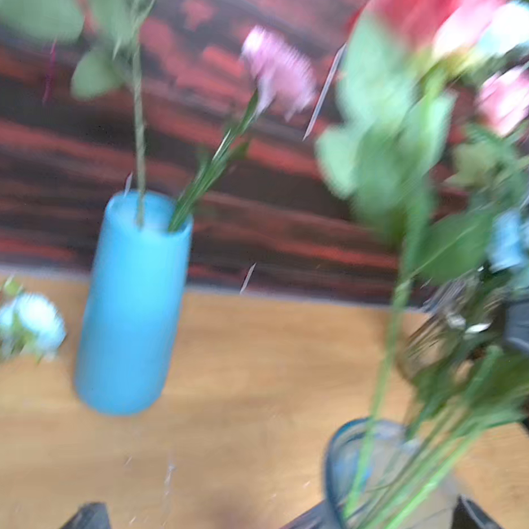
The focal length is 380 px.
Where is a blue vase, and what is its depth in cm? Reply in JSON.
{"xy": [139, 265], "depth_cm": 32.1}
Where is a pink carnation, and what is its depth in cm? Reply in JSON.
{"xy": [282, 70], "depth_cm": 30.1}
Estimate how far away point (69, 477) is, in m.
0.36
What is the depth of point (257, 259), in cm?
65.7
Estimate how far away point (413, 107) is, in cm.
19.1
